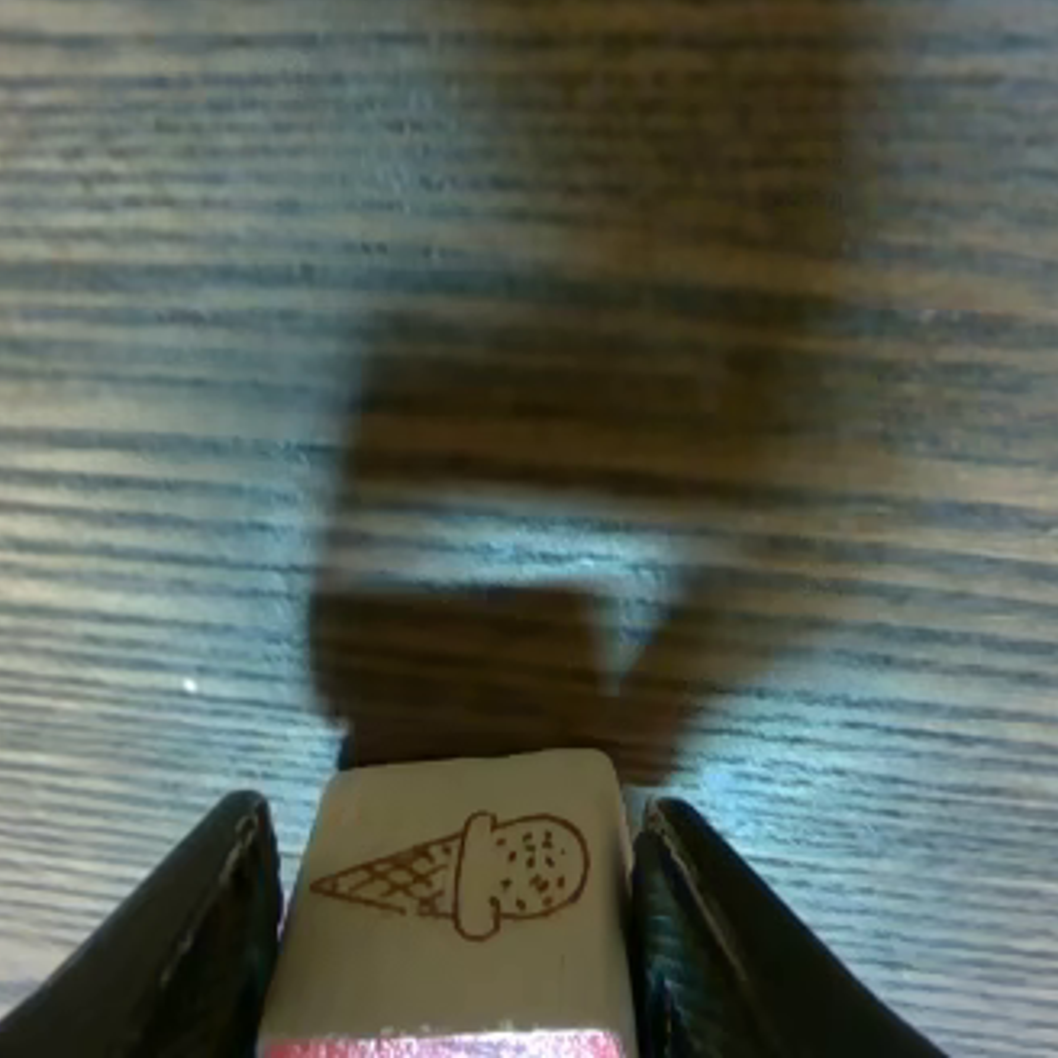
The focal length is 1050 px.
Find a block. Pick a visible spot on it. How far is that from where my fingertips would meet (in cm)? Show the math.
Where the fingertips would meet: at (453, 857), depth ≈ 9.5 cm
Block: at (453, 956), depth ≈ 8.1 cm
Ahead = object depth - fingertip depth = 8.1 - 9.5 = -1.4 cm
Right of the fingertips ≈ 0.0 cm
Down from the fingertips ≈ 0.3 cm
Straight-line distance = sqrt(ahead^2 + right^2 + down^2) = sqrt((-1.4)^2 + 0.0^2 + 0.3^2) = 1.4 cm
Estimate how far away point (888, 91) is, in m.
0.07
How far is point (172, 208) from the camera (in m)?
0.08
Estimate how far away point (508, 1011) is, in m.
0.08
